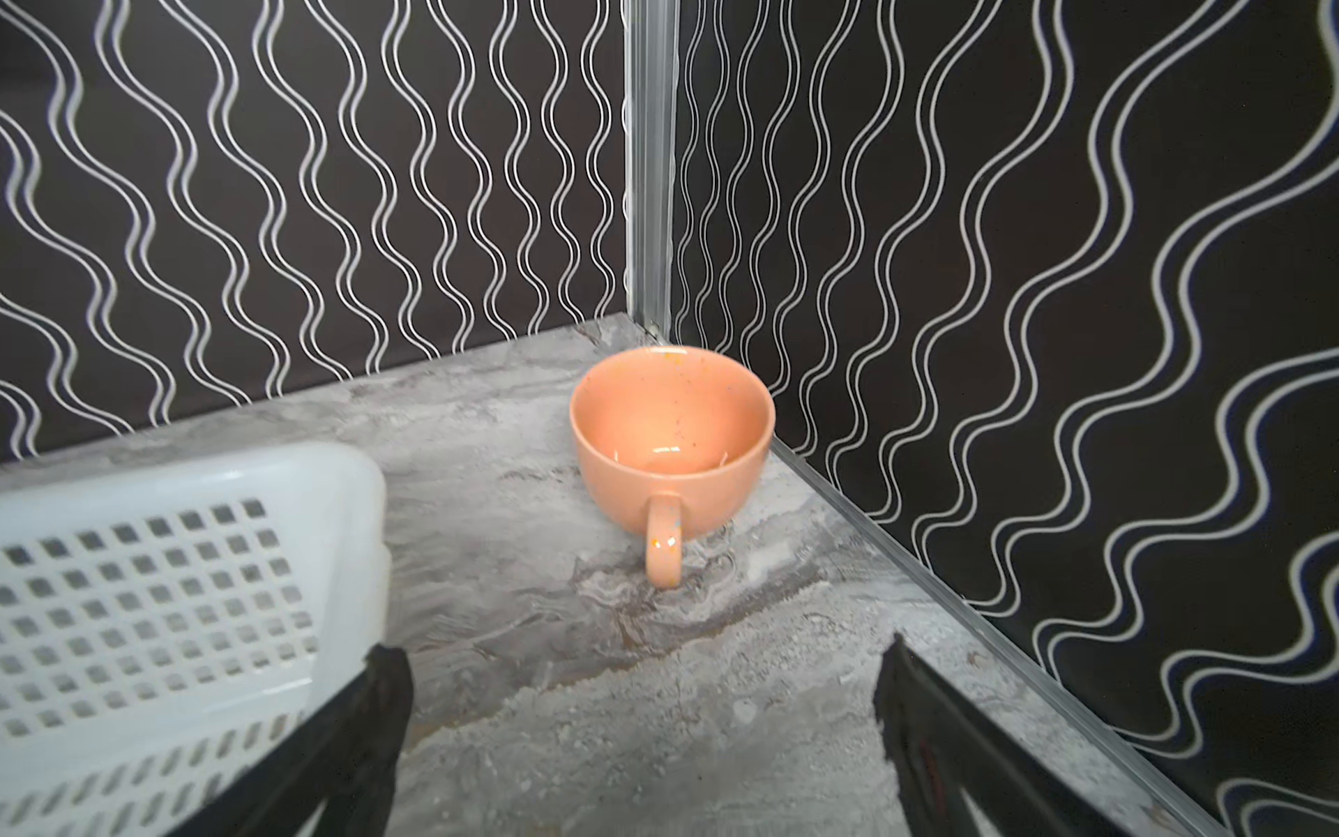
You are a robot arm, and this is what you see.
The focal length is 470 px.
Operator: Hey, how wide's the orange cup?
Robot: about 117 mm
Operator: depth from camera for the white perforated basket
Robot: about 185 mm
